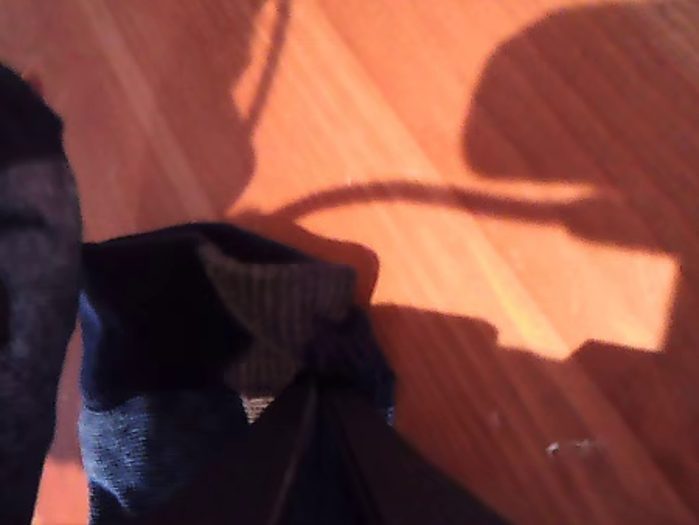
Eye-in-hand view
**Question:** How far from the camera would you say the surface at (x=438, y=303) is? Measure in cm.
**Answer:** 13.4cm

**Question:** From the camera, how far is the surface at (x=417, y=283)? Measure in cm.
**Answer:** 13.6cm

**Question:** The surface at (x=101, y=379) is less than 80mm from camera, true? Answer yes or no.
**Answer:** no

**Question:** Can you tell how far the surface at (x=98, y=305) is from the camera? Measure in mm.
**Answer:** 142mm

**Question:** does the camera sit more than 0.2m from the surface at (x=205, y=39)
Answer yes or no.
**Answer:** no

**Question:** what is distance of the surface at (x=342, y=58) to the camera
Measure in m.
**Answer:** 0.147m

